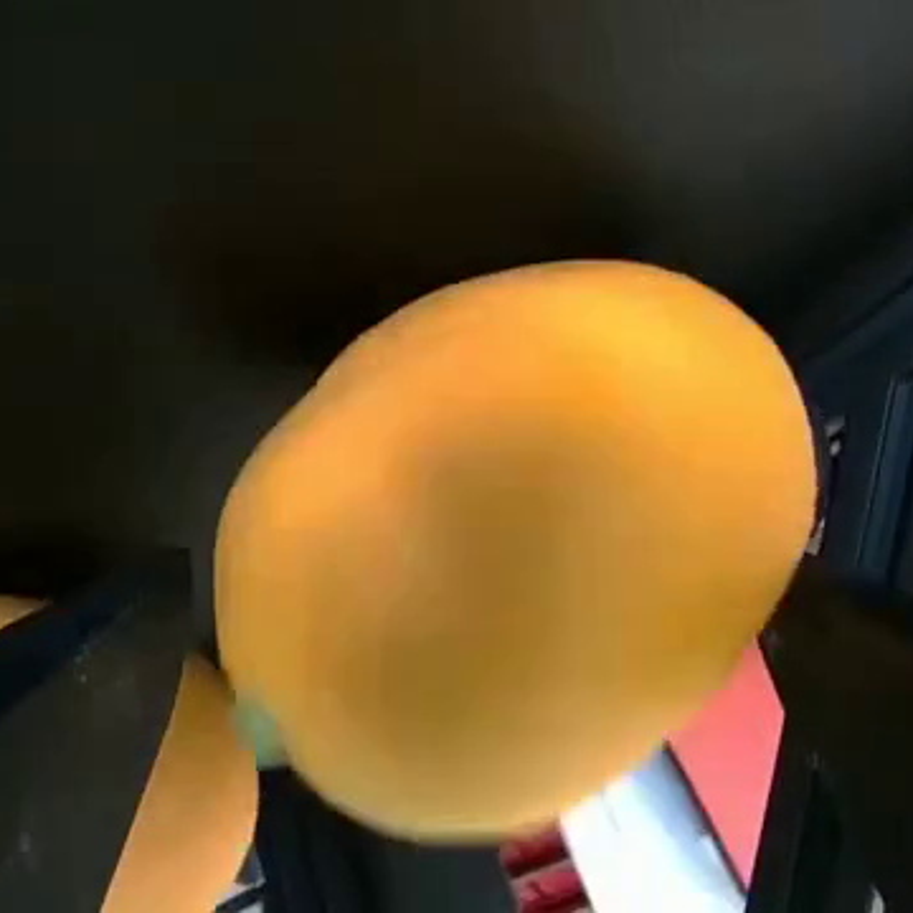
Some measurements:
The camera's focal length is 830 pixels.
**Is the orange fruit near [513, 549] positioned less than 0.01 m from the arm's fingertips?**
no

